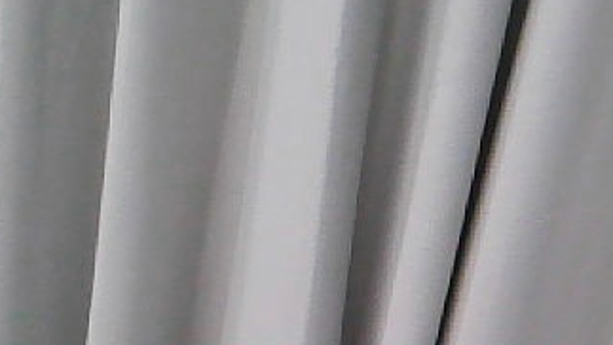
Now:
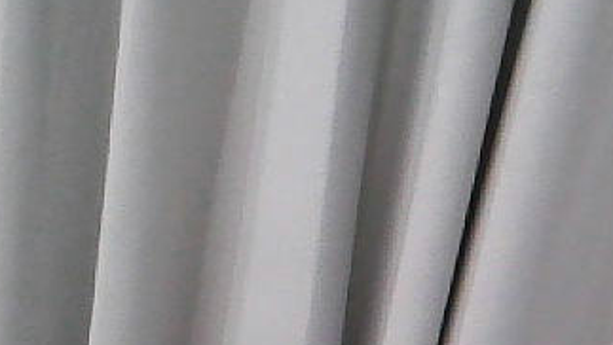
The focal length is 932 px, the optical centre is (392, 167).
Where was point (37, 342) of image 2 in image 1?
[35, 341]
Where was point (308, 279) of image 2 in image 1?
[306, 278]
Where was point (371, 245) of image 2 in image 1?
[369, 244]
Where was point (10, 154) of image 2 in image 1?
[8, 153]
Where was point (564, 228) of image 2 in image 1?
[563, 226]
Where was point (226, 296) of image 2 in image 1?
[225, 295]
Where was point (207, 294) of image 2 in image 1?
[206, 293]
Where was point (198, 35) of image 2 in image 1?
[196, 33]
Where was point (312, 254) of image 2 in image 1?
[310, 253]
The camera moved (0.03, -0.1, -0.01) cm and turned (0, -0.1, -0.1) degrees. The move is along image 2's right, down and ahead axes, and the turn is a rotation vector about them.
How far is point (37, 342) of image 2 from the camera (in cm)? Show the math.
In image 1: (35, 341)
Lens distortion: small
Corrected for the turn = (35, 341) rotated by (0, 0.1, 0.1) degrees = (37, 340)
Disparity in y = 340 - 342 = -2 px, too small to triangulate
Estimated depth ≈ 70.4 cm
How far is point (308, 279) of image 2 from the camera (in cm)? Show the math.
In image 1: (306, 278)
Lens distortion: small
Corrected for the turn = (306, 278) rotated by (0, 0.1, 0.1) degrees = (307, 278)
Disparity in x = 307 - 308 = -1 px, too small to triangulate
Estimated depth ≈ 62.4 cm
